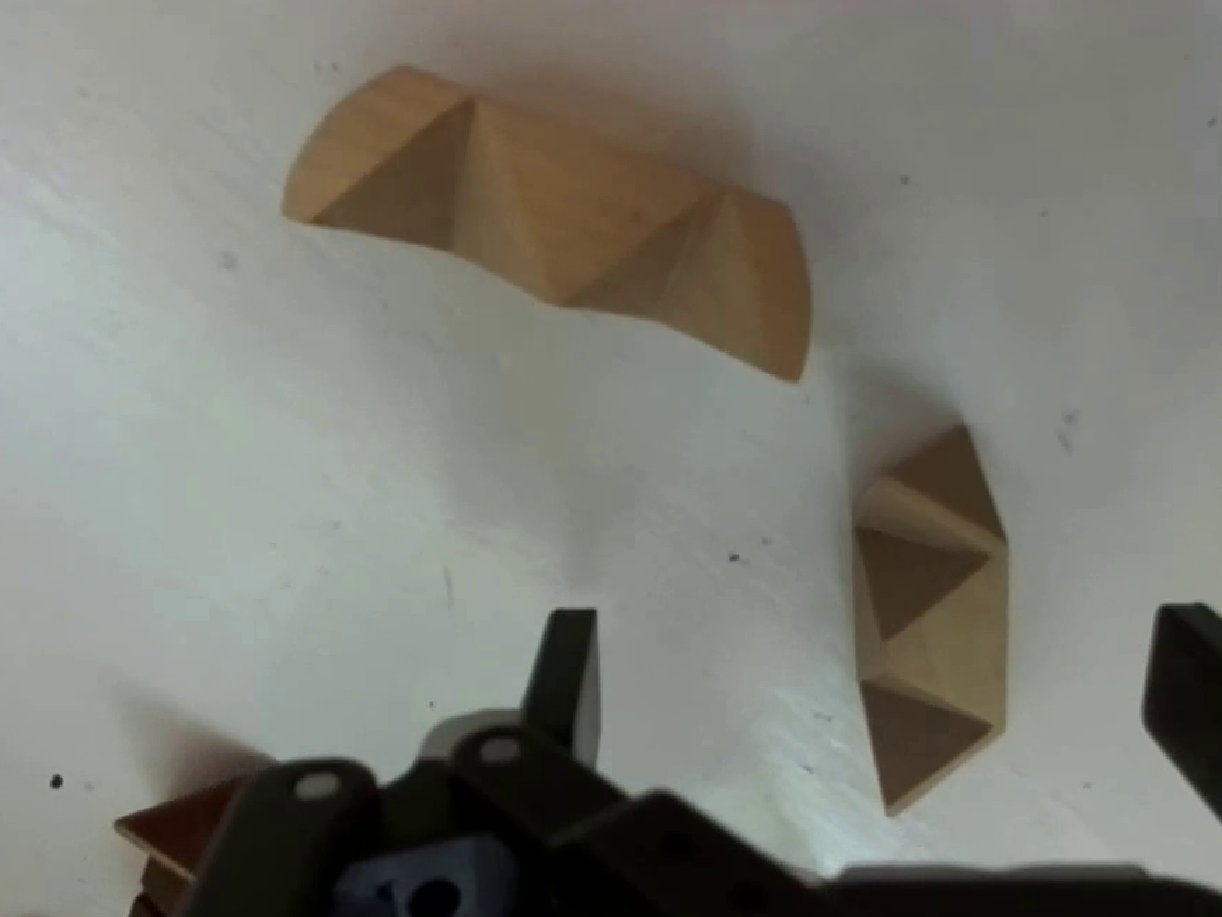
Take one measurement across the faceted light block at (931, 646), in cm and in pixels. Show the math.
Real size ≈ 5.6 cm
Edges: (928, 444), (934, 785)
Size in the image = √((934 - 928)² + (785 - 444)²) = 341 px
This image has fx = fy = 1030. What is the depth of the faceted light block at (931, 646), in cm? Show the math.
Distance from the camera = focal length · real size / size in the image = 1030 · 5.6 / 341 = 16.9 cm
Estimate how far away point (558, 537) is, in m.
0.174
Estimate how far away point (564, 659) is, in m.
0.139
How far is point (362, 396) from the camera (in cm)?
16.4
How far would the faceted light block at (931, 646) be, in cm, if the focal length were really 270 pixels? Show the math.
Distance from the camera = focal length · real size / size in the image = 270 · 5.6 / 341 = 4.4 cm
